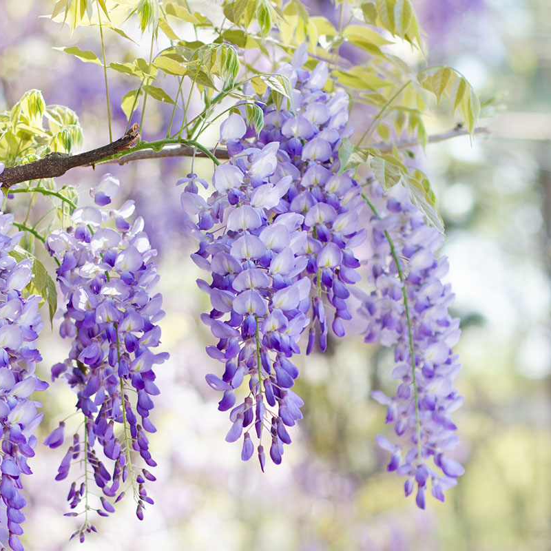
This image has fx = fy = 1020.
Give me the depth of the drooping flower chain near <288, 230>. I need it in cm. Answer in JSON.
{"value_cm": 53.6}
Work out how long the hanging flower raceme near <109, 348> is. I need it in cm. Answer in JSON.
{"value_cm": 19.5}
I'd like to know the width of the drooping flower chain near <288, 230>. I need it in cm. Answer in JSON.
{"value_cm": 8.6}
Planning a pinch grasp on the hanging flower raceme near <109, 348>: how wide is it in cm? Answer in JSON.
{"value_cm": 6.2}
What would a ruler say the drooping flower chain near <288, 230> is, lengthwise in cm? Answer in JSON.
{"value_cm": 22.8}
